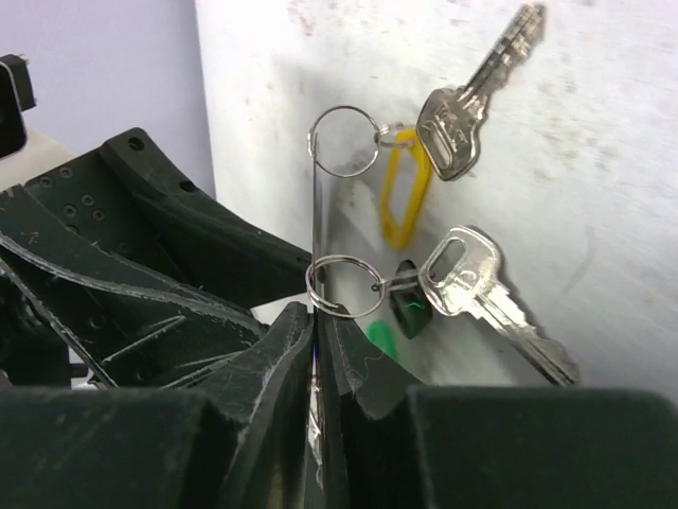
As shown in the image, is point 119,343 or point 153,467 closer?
point 153,467

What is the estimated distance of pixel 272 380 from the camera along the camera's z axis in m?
0.081

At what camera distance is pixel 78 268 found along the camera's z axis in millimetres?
168

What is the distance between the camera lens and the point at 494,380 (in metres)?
0.141

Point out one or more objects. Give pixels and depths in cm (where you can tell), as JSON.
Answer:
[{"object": "yellow-tagged key", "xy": [466, 101], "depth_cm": 12.9}, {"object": "green-tagged key", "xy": [477, 281], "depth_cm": 13.6}, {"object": "small split ring", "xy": [344, 174]}]

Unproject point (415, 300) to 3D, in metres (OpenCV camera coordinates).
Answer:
(0.028, 0.017, 0.169)

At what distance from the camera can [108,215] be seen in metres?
0.206

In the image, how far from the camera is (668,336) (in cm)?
8.8

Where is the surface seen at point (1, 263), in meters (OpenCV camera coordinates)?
(-0.135, 0.004, 0.177)

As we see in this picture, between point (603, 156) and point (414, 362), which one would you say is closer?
point (603, 156)

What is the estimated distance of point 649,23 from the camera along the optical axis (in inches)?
3.19

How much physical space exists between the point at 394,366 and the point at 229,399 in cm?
3.4

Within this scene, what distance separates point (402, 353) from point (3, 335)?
21.1 cm

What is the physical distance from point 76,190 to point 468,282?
6.72 inches

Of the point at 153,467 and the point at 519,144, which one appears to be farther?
the point at 519,144

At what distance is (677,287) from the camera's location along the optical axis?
8.5 cm

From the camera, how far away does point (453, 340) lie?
157 millimetres

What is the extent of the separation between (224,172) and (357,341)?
499mm
